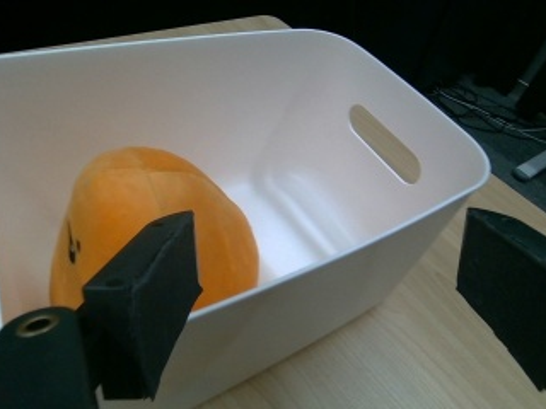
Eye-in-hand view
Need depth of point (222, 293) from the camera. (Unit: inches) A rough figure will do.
7
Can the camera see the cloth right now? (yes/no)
no
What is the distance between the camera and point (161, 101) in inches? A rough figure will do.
10
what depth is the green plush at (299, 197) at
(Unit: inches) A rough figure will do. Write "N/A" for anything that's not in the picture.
N/A
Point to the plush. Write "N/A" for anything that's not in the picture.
(142, 212)
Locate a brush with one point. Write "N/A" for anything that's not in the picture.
N/A
